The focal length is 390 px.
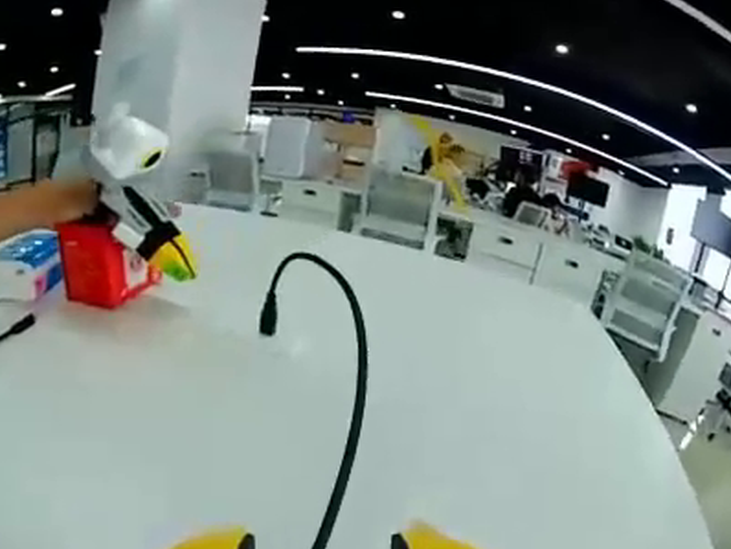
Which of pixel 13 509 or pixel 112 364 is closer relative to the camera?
pixel 13 509

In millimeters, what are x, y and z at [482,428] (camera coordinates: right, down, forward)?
(103, 127, 302)

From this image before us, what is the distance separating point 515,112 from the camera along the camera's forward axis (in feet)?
17.19

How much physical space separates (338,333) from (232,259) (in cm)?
27.4

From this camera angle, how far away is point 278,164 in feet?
7.63

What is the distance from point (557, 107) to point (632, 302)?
13.794ft

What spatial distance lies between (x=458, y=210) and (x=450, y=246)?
0.760 ft

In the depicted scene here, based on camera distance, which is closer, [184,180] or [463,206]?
[463,206]

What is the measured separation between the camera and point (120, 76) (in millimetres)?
2524

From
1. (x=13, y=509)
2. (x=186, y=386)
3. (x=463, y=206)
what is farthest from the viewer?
(x=463, y=206)

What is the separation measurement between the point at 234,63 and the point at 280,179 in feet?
5.54

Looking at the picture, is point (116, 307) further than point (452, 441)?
Yes

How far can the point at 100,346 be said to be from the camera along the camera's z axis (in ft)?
0.98

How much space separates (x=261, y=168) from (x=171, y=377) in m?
2.32

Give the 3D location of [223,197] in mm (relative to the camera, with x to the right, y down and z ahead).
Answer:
(-960, -559, 2522)

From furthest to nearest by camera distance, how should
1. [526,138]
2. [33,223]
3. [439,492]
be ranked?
[526,138] > [33,223] > [439,492]

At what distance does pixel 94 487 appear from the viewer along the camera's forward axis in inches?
6.29

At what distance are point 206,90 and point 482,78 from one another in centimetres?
367.0

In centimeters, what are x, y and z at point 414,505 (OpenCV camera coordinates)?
(3.4, 14.2, 21.0)

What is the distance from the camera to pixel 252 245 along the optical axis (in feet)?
2.31

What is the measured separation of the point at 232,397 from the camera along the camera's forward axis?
0.908 feet

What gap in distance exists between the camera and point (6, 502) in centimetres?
12.1

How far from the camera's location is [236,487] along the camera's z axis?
0.20m
